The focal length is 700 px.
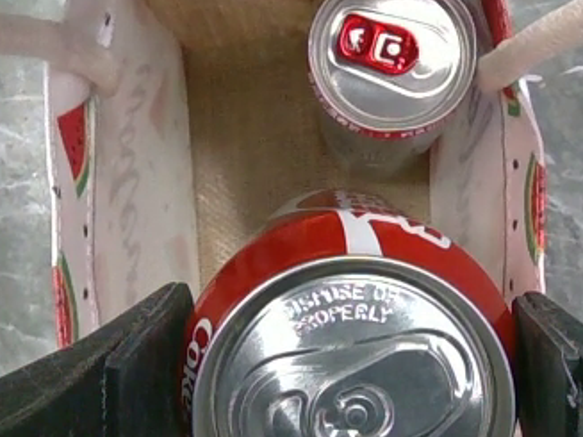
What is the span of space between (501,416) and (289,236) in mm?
48

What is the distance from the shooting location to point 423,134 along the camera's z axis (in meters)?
0.216

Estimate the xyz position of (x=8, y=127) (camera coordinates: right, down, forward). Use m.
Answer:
(-0.136, -0.044, 0.359)

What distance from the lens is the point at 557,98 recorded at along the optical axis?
1.105 ft

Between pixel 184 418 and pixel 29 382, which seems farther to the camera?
pixel 184 418

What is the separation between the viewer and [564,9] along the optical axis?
16.3cm

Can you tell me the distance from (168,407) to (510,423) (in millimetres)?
59

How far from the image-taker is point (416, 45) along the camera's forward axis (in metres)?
0.209

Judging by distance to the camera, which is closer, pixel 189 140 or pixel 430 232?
pixel 430 232

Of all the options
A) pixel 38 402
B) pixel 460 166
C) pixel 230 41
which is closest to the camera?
pixel 38 402

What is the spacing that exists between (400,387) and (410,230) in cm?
2.8

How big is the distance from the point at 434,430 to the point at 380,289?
25 mm

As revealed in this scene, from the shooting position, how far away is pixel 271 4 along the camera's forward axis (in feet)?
0.763

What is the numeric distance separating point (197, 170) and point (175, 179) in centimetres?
2.7

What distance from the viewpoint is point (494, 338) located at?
0.115 meters

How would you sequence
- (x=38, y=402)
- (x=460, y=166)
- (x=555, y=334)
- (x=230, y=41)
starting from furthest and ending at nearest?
1. (x=230, y=41)
2. (x=460, y=166)
3. (x=555, y=334)
4. (x=38, y=402)

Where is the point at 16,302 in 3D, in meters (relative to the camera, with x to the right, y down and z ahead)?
(-0.130, 0.040, 0.354)

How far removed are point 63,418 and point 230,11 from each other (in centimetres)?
20.0

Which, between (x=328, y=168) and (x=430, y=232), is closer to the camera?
(x=430, y=232)

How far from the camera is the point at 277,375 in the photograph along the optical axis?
114mm

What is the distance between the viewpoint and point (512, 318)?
12.7cm

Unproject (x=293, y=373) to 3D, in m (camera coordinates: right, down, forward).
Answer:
(0.001, 0.025, 0.114)

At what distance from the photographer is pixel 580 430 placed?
9.2cm
